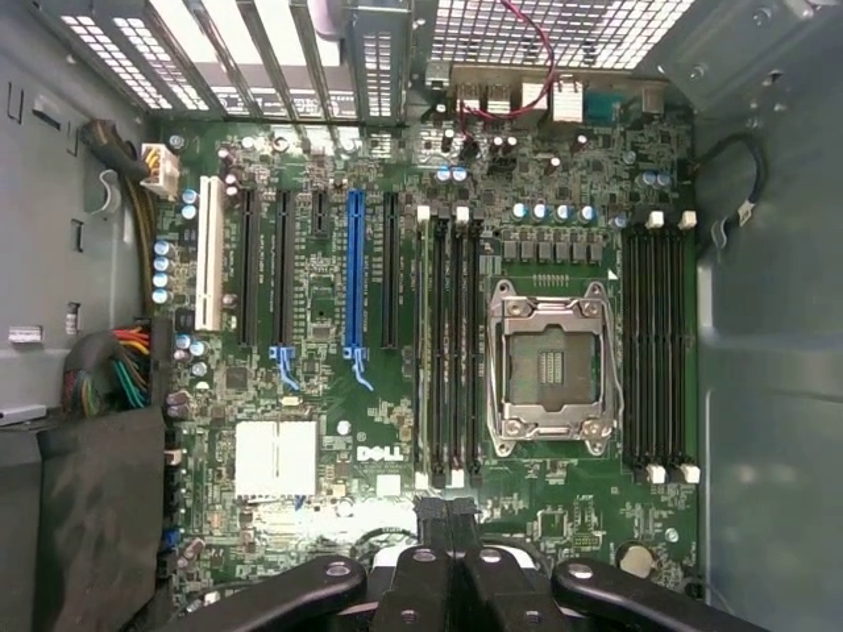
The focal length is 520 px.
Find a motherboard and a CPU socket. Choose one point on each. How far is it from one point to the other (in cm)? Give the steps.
Motherboard: at (431, 308), depth ~ 30.5 cm
CPU socket: at (551, 375), depth ~ 30.6 cm
Offset across the image ~ 8.1 cm
Depth offset = 30.6 - 30.5 = 0.1 cm
Straight-line distance = sqrt(offset across the image**2 + depth offset**2) = sqrt(8.1**2 + 0.1**2) = 8.1 cm
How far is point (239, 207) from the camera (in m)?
0.302
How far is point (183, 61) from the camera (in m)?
0.243
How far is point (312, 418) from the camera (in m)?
0.299
